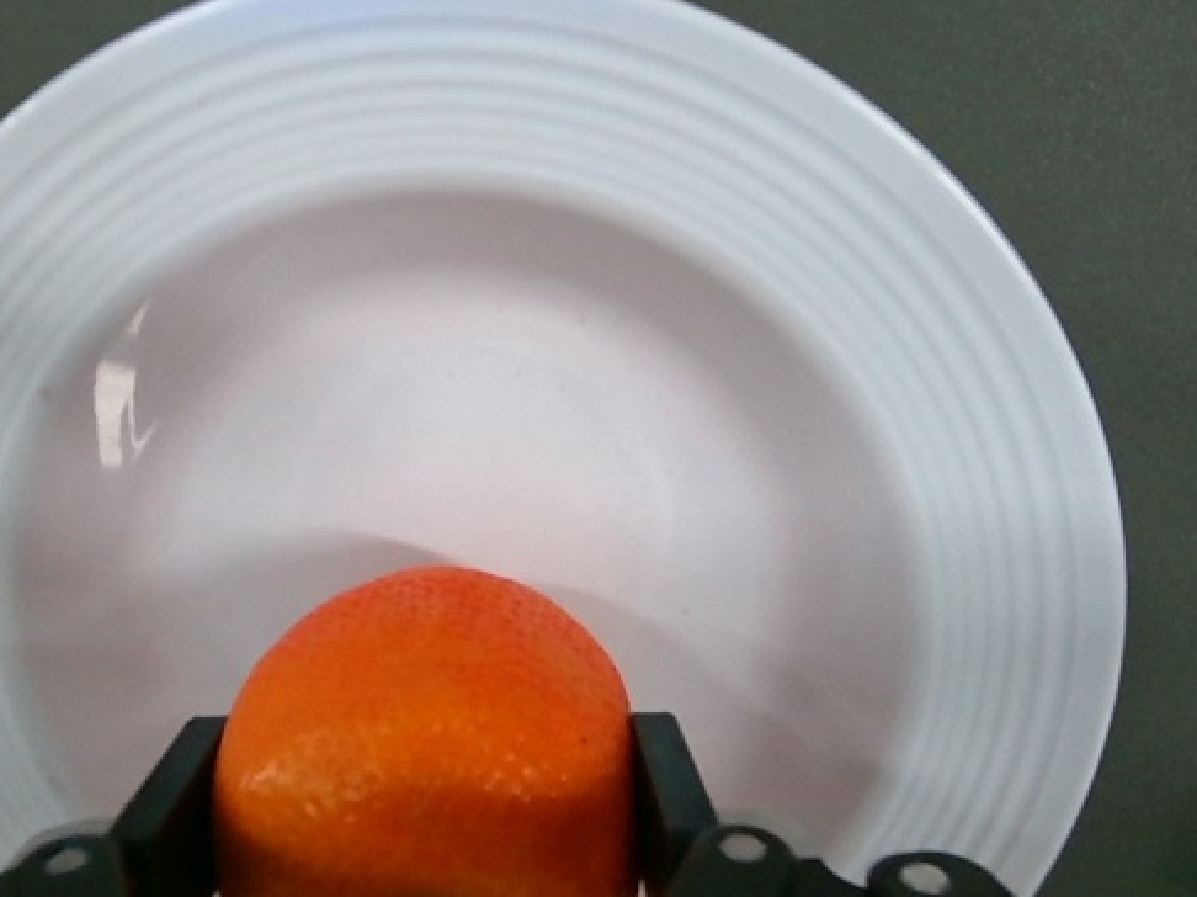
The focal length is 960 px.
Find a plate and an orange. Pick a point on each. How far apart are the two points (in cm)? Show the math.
Plate: pixel (506, 267), depth ≈ 16.1 cm
Orange: pixel (424, 826), depth ≈ 12.6 cm
Offset across the image ≈ 8.1 cm
Depth offset = 16.1 − 12.6 = 3.5 cm
Straight-line distance = √(offset across the image² + depth offset²) = √(8.1² + 3.5²) = 8.8 cm
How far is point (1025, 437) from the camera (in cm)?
14.5
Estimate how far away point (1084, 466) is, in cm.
14.5
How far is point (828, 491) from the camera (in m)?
0.16
